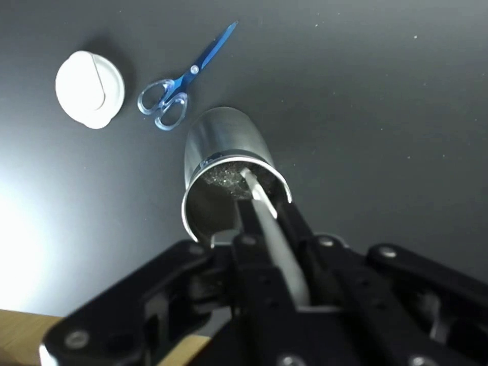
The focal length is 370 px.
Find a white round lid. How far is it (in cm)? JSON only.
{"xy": [90, 88], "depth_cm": 47.3}
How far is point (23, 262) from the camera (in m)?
0.579
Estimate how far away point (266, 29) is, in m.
0.458
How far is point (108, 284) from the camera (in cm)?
58.8
